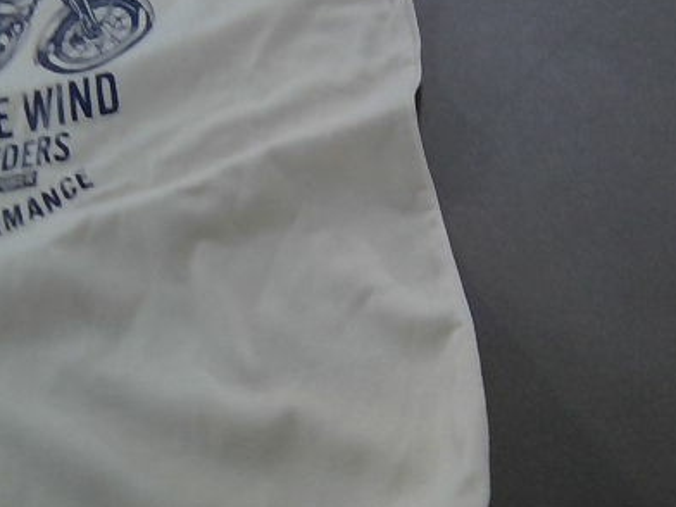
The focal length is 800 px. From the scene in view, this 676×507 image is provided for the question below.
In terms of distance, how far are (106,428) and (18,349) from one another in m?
0.047

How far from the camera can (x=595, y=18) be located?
0.935ft

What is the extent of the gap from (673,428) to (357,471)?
8.9 centimetres

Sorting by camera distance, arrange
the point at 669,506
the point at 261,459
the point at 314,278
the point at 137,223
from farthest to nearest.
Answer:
the point at 137,223, the point at 314,278, the point at 261,459, the point at 669,506

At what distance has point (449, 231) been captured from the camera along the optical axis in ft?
0.853

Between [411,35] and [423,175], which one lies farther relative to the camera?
[411,35]

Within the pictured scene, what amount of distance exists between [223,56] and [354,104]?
6.0 centimetres

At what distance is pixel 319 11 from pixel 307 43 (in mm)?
16

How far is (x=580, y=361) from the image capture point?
0.760ft

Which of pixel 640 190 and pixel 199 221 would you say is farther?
pixel 199 221

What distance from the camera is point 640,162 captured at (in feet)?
0.841

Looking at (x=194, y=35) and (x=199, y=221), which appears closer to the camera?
(x=199, y=221)

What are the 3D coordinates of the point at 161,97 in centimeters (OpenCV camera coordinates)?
(-6.8, -6.0, 31.0)

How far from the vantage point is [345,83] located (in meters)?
0.295

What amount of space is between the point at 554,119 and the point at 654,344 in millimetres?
84

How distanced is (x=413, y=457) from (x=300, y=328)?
0.055 metres

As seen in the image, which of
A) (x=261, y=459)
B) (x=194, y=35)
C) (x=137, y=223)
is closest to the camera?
(x=261, y=459)

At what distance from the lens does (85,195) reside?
0.981ft

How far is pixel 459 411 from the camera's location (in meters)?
0.231

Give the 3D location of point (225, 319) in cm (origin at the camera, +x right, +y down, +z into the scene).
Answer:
(-3.7, 2.2, 26.1)

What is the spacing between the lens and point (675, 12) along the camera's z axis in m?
0.279

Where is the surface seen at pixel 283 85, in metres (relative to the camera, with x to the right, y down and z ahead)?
(-0.020, -0.063, 0.301)

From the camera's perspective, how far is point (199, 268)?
10.67 inches
